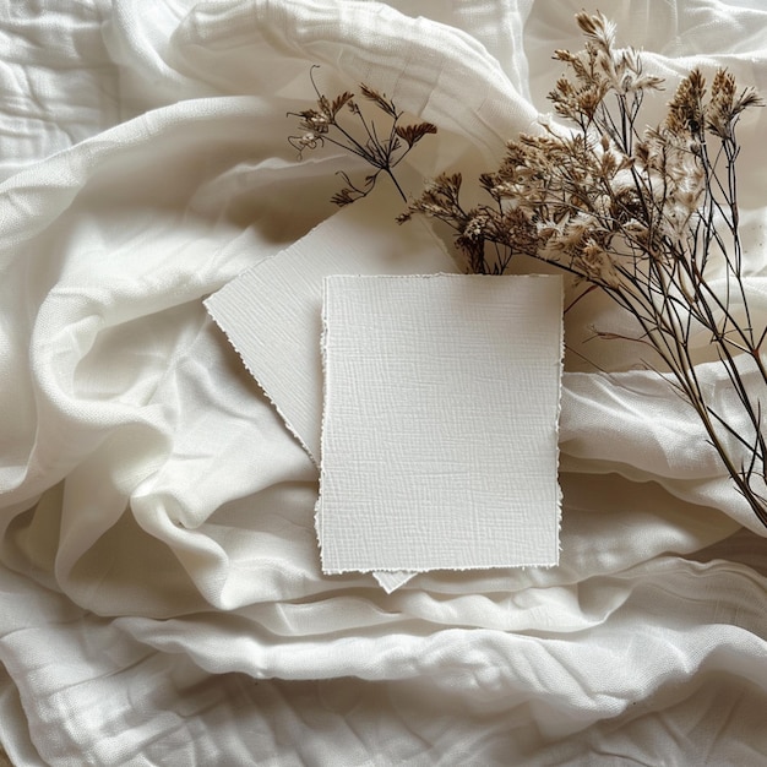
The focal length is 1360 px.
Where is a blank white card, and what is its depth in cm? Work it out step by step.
Location: (441, 422)
Edge pixels: (429, 569), (451, 275)
Size in the image = √((451 − 429)² + (569 − 275)²) = 295 px
Actual size ≈ 13.4 cm
Distance = focal length × actual size / size in the image = 1360 × 13.4 / 295 = 61.8 cm
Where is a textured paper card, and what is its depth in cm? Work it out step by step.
Location: (297, 308)
Edge pixels: (271, 400), (377, 190)
Size in the image = √((377 − 271)² + (400 − 190)²) = 235 px
Actual size ≈ 10.9 cm
Distance = focal length × actual size / size in the image = 1360 × 10.9 / 235 = 63.1 cm
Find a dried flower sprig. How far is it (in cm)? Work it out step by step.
Location: (359, 135)
Edge pixels: (289, 112), (406, 154)
Size in the image = √((406 − 289)² + (154 − 112)²) = 124 px
Actual size ≈ 5.7 cm
Distance = focal length × actual size / size in the image = 1360 × 5.7 / 124 = 62.5 cm
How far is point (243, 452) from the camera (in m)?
0.612
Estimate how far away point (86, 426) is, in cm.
58.5
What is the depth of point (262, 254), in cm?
63.7
